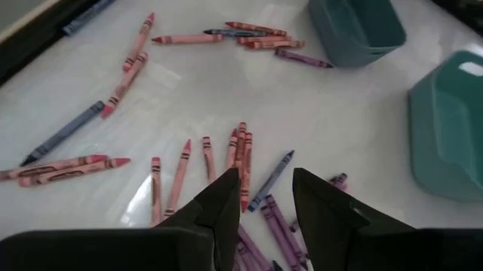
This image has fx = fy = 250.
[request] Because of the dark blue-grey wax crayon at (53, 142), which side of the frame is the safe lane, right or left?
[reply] Right
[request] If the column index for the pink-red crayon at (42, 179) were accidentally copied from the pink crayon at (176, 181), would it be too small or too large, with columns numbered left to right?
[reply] Too large
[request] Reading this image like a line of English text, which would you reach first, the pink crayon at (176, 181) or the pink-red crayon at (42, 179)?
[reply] The pink-red crayon
